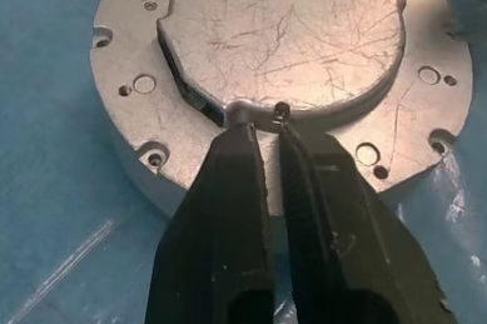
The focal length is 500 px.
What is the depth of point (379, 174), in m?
0.107
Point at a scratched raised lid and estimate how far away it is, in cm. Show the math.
Pixel: (292, 36)
Edges: (166, 13), (403, 35)
Size in pixels = √((403 − 166)² + (35 − 13)²) = 238 px
Physical size ≈ 5.9 cm
Depth = focal length × physical size ÷ size in pixels = 500 × 5.9 ÷ 238 = 12.4 cm
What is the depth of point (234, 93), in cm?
11.0
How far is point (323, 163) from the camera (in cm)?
8.0
